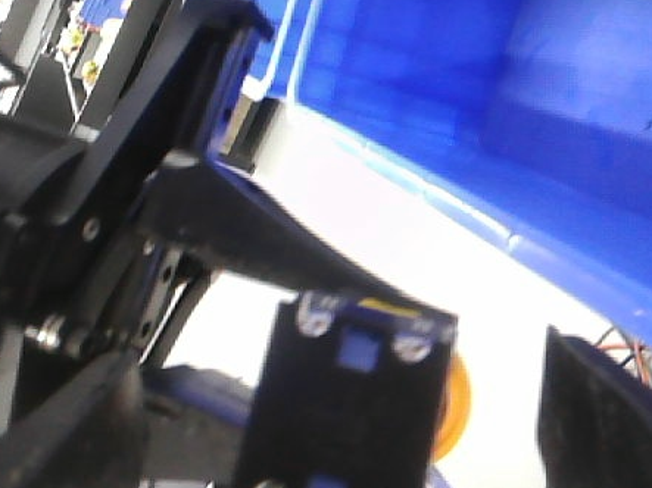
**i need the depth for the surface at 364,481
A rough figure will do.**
4 in

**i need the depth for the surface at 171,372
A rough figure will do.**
7 in

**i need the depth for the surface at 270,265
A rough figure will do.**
6 in

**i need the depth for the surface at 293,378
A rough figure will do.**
5 in

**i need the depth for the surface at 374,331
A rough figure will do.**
4 in

